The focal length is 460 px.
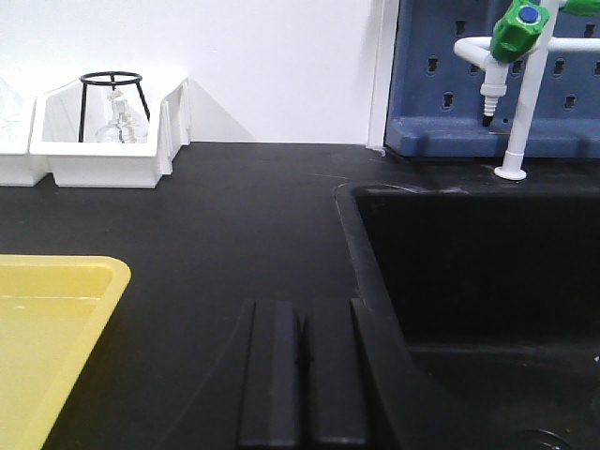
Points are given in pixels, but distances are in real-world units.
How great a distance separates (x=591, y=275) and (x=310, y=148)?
0.473 meters

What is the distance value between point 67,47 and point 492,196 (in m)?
0.682

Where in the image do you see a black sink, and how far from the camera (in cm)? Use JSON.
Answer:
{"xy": [487, 282], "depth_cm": 69.3}

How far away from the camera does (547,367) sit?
660 mm

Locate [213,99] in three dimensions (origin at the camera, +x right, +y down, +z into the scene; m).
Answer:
(-0.147, -0.186, 0.782)

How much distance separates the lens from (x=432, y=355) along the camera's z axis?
68.9 cm

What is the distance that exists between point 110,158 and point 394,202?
1.222 feet

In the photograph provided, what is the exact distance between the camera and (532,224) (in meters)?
0.655

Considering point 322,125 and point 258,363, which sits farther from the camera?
point 322,125

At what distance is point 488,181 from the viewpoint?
0.670 metres

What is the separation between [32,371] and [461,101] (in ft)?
2.299

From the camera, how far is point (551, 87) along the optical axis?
0.766 meters

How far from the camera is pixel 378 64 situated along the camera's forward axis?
29.83 inches

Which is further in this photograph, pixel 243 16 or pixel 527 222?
pixel 243 16

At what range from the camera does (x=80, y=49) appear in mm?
738

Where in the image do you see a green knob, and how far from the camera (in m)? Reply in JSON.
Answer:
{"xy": [516, 56], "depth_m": 0.452}

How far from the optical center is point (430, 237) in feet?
2.150

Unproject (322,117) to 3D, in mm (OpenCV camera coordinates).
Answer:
(40, -161, 802)

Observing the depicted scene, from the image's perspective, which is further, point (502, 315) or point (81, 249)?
point (502, 315)
